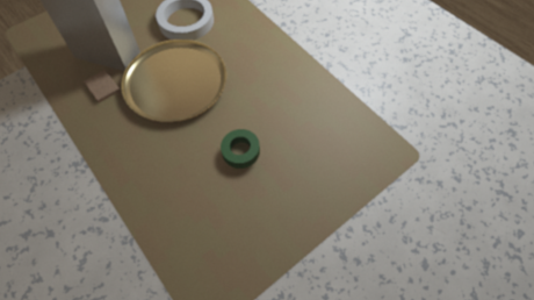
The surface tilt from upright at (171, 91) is 90°.
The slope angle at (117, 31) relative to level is 90°.
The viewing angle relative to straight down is 29°.
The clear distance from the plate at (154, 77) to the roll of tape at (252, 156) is 6.2 cm.
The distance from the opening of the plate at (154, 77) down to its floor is 1.0 cm.
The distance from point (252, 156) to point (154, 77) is 23.9 cm.
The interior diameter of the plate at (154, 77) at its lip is 17.4 cm.
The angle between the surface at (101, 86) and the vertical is 90°.
